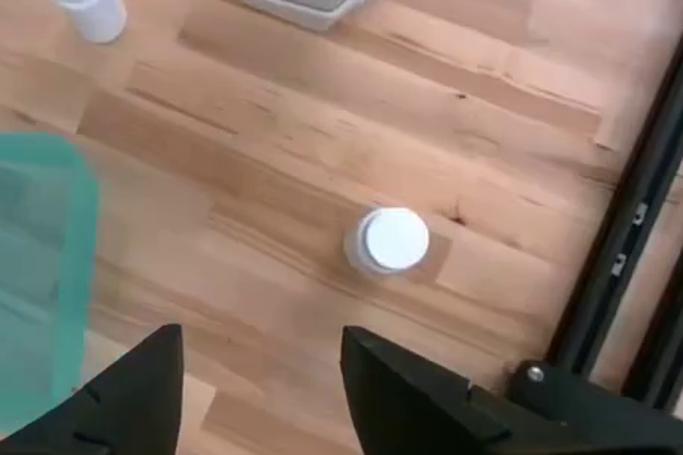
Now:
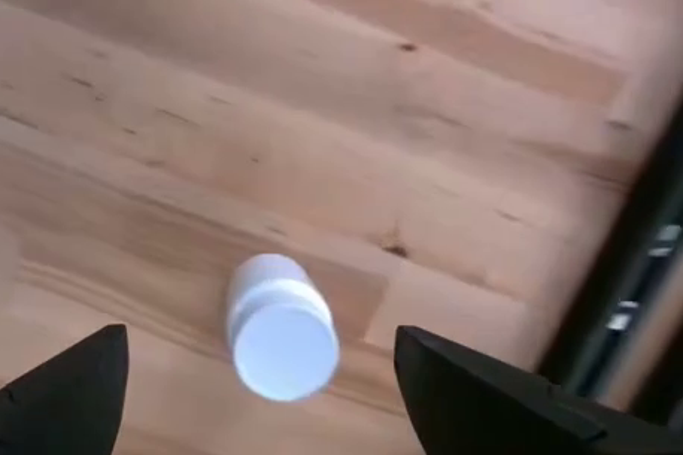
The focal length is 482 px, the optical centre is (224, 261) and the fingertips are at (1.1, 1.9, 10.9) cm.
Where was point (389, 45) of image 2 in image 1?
[449, 95]
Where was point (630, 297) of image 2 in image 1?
[621, 251]
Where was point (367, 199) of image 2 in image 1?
[438, 186]
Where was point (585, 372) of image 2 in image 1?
[596, 304]
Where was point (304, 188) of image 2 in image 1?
[397, 177]
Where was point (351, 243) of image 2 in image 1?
[427, 214]
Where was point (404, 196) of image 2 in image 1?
[462, 185]
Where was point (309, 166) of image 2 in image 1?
[400, 164]
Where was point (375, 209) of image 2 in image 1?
[443, 193]
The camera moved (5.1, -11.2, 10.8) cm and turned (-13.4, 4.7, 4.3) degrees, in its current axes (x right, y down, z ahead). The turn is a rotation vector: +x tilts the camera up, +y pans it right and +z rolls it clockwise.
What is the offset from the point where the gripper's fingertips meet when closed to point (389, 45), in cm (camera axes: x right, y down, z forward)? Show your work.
Same point in image 1: (449, 95)
Lens distortion: small
Corrected for the turn = (449, 95) rotated by (13.4, -4.7, -4.3) degrees = (408, -53)
Parallax in y = -53 - 45 = -98 px
Pixels from centre = -53 - 261 = -314 px
Depth = (focal length * move down - pixels from centre * move ahead) / parallax = (482 * (-11.2) - (-314) * 10.8) / (-98) = (-5398.4 - (-3391.2)) / (-98) = -2007.2 / (-98) = 20.5 cm
Right of the camera = (x - centre x) * depth / focal length = (389 - 224) * 20.5 / 482 = 7.0 cm
Down from the camera = (y - centre y) * depth / focal length = (45 - 261) * 20.5 / 482 = -9.2 cm
From the fingertips = (right, down, depth) - fingertips = (7.0, -9.2, 20.5) - (1.1, 1.9, 10.9) = (5.9, -11.1, 9.6) cm
Between the fingers? no
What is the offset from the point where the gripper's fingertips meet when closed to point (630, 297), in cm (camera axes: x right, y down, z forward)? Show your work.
Same point in image 1: (621, 251)
Lens distortion: small
Corrected for the turn = (621, 251) rotated by (13.4, -4.7, -4.3) degrees = (566, 112)
Parallax in y = 112 - 297 = -185 px
Pixels from centre = 112 - 261 = -149 px
Depth = (focal length * move down - pixels from centre * move ahead) / parallax = (482 * (-11.2) - (-149) * 10.8) / (-185) = (-5398.4 - (-1609.2)) / (-185) = -3789.2 / (-185) = 20.5 cm
Right of the camera ≈ 17.5 cm
Down from the camera ≈ 1.6 cm
From the fingertips = (right, down, depth) - fingertips = (17.5, 1.6, 20.5) - (1.1, 1.9, 10.9) = (16.4, -0.3, 9.6) cm
Between the fingers? no
